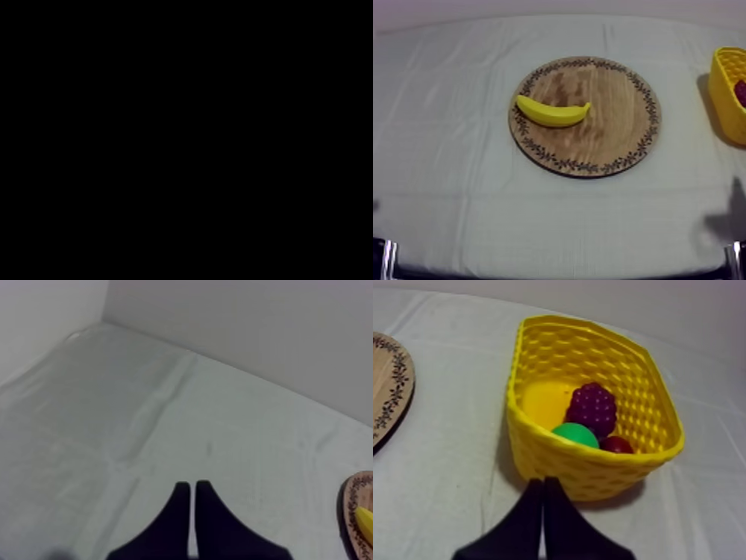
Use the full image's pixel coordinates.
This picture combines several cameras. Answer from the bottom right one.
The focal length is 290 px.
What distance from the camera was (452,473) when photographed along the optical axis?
28.3 cm

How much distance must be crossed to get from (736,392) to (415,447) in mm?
660

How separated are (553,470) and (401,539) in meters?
0.155

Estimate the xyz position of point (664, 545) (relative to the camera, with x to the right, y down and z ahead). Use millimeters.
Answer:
(117, 139, 285)

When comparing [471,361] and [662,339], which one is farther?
[662,339]

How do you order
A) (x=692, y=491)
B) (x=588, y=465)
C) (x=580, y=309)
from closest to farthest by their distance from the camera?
1. (x=588, y=465)
2. (x=692, y=491)
3. (x=580, y=309)

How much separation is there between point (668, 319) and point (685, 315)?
45 millimetres

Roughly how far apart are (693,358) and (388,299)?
701 mm

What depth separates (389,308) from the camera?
18.34 inches

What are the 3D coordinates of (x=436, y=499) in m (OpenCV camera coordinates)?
(-0.120, 0.078, 0.258)

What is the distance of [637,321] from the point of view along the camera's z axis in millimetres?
621

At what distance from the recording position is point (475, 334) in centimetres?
46.4

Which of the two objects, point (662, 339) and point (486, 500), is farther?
point (662, 339)

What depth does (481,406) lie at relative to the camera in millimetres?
357

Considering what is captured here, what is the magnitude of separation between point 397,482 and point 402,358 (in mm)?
195

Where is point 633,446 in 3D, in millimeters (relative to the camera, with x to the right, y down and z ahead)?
(89, 32, 339)

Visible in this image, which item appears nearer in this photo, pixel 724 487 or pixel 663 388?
pixel 663 388

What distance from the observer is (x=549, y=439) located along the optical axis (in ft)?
0.700

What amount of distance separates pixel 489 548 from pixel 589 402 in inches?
11.57

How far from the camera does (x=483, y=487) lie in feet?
0.926

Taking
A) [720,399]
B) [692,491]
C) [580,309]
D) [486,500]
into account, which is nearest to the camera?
[486,500]

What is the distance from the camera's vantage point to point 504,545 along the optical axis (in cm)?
7.0

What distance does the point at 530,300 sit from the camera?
0.586 metres
